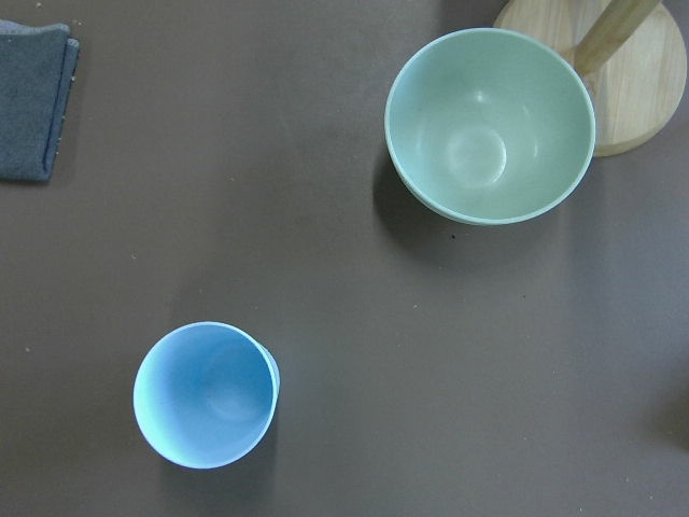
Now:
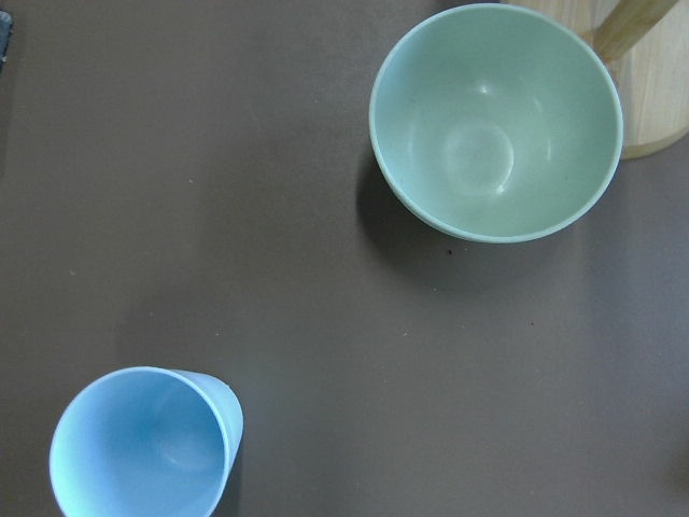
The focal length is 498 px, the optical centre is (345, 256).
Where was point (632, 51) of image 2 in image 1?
[607, 64]
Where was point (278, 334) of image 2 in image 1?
[308, 306]
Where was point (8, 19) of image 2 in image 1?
[76, 45]
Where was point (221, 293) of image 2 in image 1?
[259, 273]
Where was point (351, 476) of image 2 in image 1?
[371, 425]
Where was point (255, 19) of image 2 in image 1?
[285, 42]
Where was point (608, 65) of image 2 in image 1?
[587, 76]
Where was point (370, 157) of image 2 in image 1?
[385, 157]
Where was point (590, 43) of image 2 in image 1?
[570, 59]
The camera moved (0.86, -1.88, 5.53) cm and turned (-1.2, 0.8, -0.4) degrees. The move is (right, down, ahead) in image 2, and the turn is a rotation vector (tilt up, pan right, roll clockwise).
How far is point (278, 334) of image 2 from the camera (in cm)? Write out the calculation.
Match in image 1: (308, 306)
Lens distortion: small
Without the rotation = (308, 306) rotated by (1.2, -0.8, 0.4) degrees = (301, 295)
Parallax in y = 295 − 334 = -39 px
Pixels from centre = 295 − 256 = 39 px
Depth = (focal length × move down − pixels from centre × move ahead) ÷ parallax = (498 × (-1.88) − 39 × 5.53) ÷ (-39) = (-936.24 − 215.67) ÷ (-39) = -1151.91 ÷ (-39) = 29.5 cm
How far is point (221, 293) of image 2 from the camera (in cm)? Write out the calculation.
Match in image 1: (259, 273)
Lens distortion: small
Without the rotation = (259, 273) rotated by (1.2, -0.8, 0.4) degrees = (252, 262)
Parallax in x = 252 − 221 = 31 px
Pixels from centre = 252 − 345 = -93 px
Depth = (focal length × move right − pixels from centre × move ahead) ÷ parallax = (498 × 0.86 − (-93) × 5.53) ÷ 31 = (428.28 − (-514.29)) ÷ 31 = 942.57 ÷ 31 = 30.4 cm
